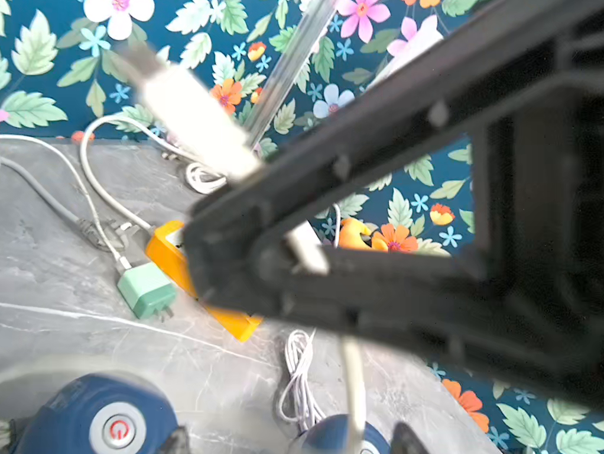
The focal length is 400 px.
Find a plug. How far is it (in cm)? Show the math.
Pixel: (145, 286)
Opposite edges: (130, 267), (162, 310)
Span in pixels = √((162 − 130)² + (310 − 267)²) = 54 px
Actual span ≈ 5.4 cm
Distance = focal length × actual span / span in pixels = 400 × 5.4 / 54 = 40.0 cm
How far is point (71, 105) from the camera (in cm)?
51.9
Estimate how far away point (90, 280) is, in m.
0.404
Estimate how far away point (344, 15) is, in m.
0.725
